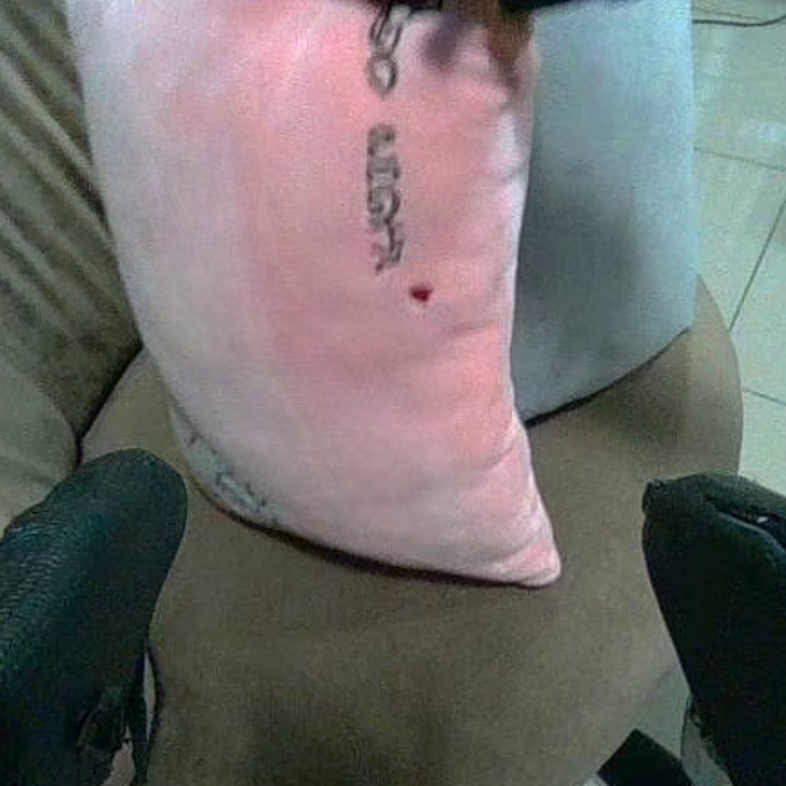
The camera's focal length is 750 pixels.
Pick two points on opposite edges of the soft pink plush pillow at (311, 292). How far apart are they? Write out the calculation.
Physical size ≈ 18.8 cm
Edges: (133, 300), (512, 284)
Size in the image = √((512 − 133)² + (300 − 284)²) = 379 px
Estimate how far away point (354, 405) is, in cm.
35.9
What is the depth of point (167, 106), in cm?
30.4
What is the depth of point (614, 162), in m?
0.427
